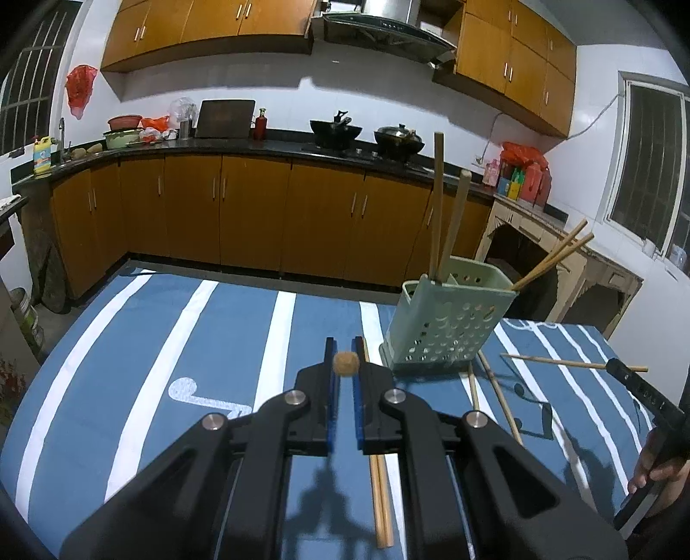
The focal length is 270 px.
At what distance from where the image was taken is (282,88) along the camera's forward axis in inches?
57.25

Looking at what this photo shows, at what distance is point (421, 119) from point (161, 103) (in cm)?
204.0

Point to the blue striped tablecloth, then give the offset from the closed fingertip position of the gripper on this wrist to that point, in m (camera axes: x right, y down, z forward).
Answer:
[194, 345], offset (-0.188, 0.046, 0.158)

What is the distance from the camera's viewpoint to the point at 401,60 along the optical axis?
4.508 ft

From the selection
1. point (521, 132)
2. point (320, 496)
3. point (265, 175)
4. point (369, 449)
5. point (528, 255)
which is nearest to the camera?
point (369, 449)

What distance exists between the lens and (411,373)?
12.65 inches

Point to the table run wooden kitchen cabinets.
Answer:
(259, 216)

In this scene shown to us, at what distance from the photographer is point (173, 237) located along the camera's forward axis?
1387mm

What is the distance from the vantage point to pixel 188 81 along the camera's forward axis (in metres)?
1.306

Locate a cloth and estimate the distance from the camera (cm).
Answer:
[417,502], 3.9 cm

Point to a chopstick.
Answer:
[346, 364]

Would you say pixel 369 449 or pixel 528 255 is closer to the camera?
pixel 369 449

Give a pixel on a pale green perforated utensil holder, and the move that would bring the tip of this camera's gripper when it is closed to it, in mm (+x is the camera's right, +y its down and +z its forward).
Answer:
(444, 319), offset (109, 7, 140)

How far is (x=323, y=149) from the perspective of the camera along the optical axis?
141.6 centimetres

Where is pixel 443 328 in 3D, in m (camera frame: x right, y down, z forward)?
(0.111, 0.053, 0.279)

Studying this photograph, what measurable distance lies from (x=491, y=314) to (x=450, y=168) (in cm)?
189.7

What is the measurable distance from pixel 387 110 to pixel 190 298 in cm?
182.0

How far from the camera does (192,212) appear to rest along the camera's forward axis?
131.4 centimetres

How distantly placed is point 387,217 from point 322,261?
1.497ft

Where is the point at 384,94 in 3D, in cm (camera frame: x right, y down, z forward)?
(28.3, -131.9, 151.6)

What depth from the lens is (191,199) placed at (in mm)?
1273

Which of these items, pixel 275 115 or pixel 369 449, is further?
pixel 275 115
